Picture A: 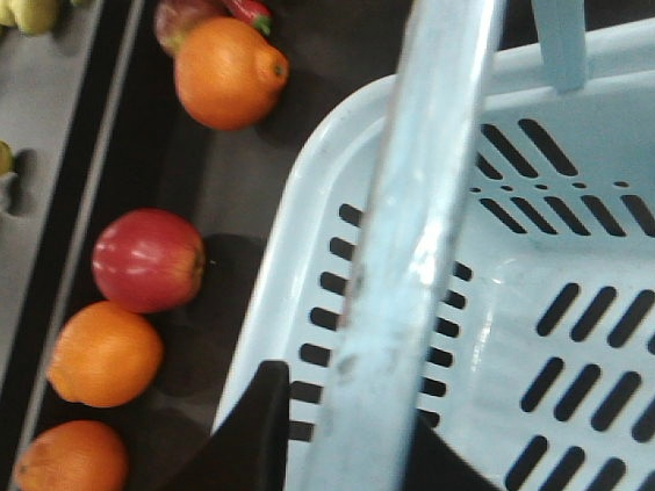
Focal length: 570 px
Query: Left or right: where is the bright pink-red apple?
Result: left
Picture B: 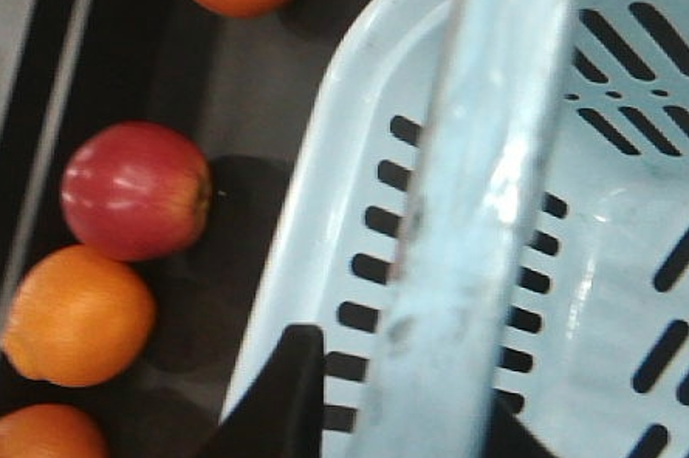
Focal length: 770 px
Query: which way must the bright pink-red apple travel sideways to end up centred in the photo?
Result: right
